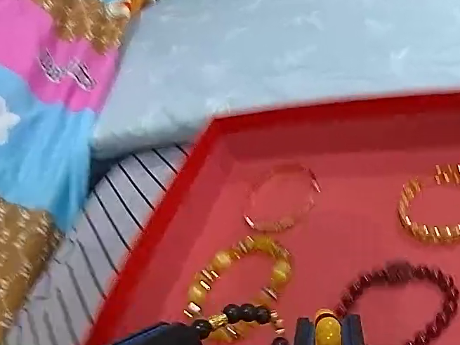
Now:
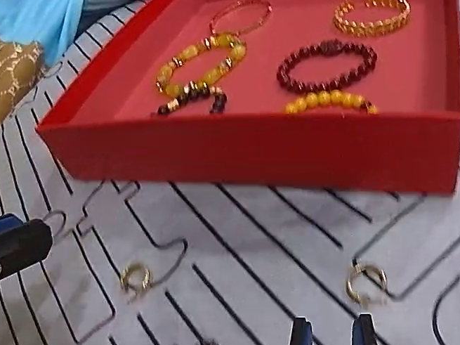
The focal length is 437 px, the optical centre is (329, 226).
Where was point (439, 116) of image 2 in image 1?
out of view
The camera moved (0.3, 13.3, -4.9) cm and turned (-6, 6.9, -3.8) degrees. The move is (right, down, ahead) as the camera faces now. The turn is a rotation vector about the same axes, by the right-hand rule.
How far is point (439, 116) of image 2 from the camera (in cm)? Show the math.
Match in image 1: out of view, so can't triangulate
Depth by eye ≈ 16.4 cm
